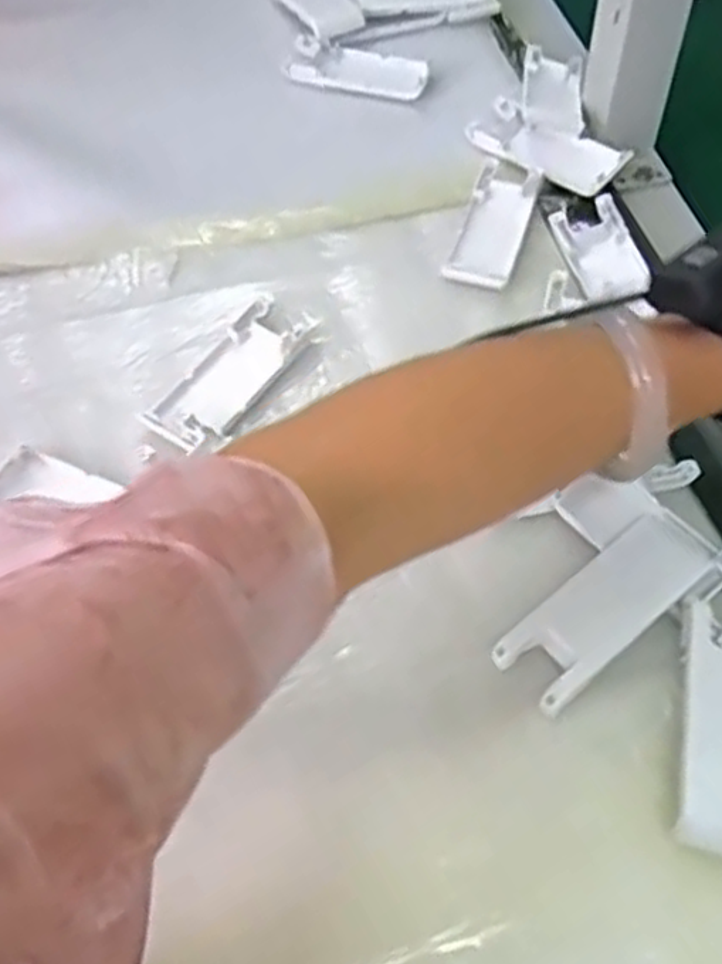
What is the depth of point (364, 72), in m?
0.653
